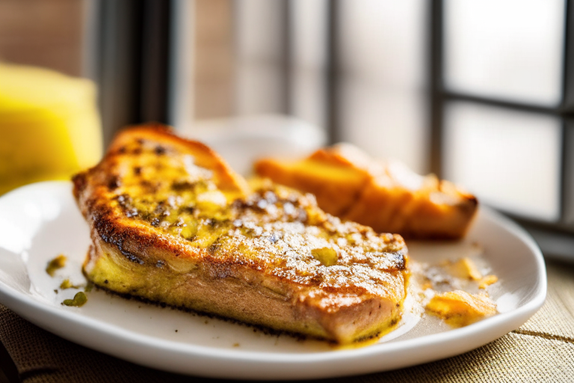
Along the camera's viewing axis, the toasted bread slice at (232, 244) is 31.7 centimetres out.
